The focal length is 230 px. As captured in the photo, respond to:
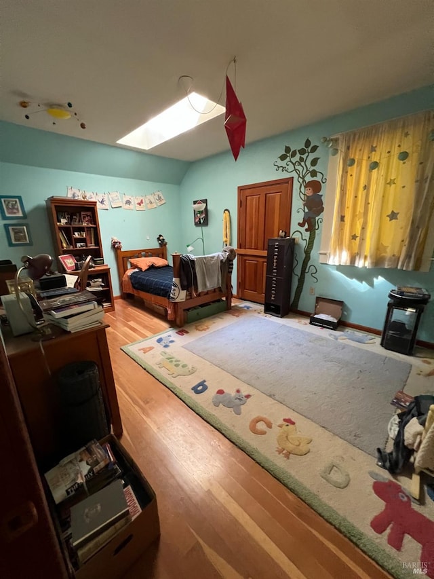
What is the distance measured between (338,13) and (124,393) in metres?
3.03

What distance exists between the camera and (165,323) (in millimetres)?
3326

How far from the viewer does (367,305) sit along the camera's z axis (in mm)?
2934

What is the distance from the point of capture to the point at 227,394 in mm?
1891

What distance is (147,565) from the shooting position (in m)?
0.97

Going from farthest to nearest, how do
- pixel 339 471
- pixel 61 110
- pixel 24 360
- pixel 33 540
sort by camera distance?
pixel 61 110 > pixel 339 471 > pixel 24 360 > pixel 33 540

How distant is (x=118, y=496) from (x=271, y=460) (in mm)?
863

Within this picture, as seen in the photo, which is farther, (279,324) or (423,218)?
(279,324)

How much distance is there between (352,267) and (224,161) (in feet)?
9.18

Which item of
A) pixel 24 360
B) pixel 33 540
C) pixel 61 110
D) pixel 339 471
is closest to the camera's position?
pixel 33 540

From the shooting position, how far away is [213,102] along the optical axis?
2531 mm

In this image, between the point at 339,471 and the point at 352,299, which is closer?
the point at 339,471

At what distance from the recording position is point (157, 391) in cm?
195

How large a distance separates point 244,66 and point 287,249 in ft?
6.75

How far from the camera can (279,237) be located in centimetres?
346

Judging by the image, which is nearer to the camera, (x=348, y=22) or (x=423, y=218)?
(x=348, y=22)

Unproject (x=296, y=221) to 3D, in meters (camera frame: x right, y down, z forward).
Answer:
(1.18, -1.01, 3.40)

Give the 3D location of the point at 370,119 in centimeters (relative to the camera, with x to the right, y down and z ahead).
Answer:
(172, -190, 256)

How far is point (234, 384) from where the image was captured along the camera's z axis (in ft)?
6.61

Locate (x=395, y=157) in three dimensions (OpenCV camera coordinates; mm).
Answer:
(1892, -1405, 2434)

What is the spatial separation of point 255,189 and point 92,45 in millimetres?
2631

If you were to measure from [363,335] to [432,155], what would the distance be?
200cm

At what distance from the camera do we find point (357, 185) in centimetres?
273
